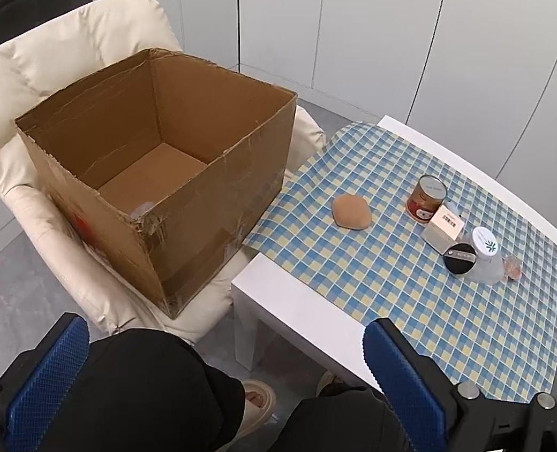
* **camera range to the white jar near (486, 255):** 450 millimeters
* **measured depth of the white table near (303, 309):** 422 millimeters
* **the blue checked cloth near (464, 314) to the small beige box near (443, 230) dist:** 133 millimeters
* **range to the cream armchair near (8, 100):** 395 millimeters
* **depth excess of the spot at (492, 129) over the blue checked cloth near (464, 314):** 639 millimeters
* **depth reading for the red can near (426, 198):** 495 millimeters
